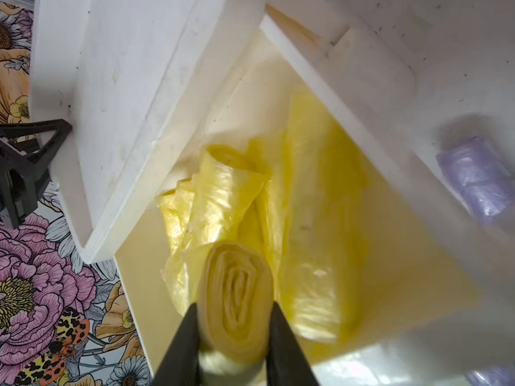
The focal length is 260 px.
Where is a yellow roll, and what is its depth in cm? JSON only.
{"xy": [235, 290], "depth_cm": 8.6}
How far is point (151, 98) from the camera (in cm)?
14.1
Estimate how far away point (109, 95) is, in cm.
20.0
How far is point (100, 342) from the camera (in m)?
0.660
